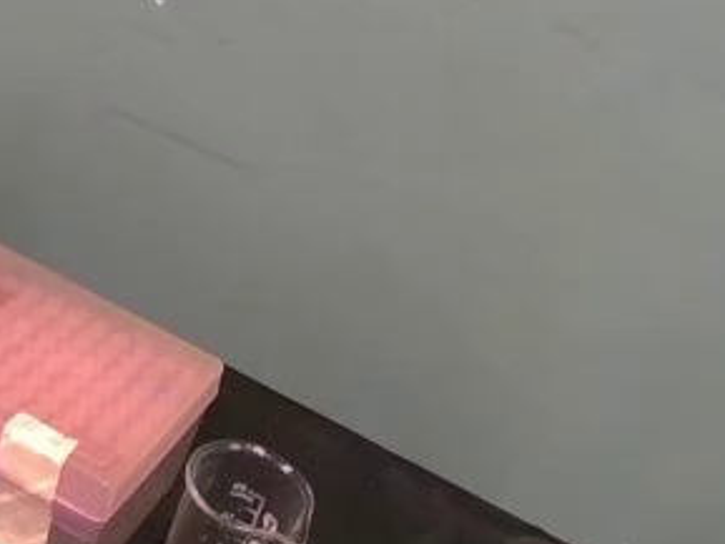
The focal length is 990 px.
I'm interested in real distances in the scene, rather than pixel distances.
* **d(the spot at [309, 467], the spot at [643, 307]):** 13.5 in
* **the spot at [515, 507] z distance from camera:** 28.7 in
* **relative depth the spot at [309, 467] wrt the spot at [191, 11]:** -11.3 in
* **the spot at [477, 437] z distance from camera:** 28.4 in
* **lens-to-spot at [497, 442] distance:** 28.3 in
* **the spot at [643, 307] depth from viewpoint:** 25.9 in
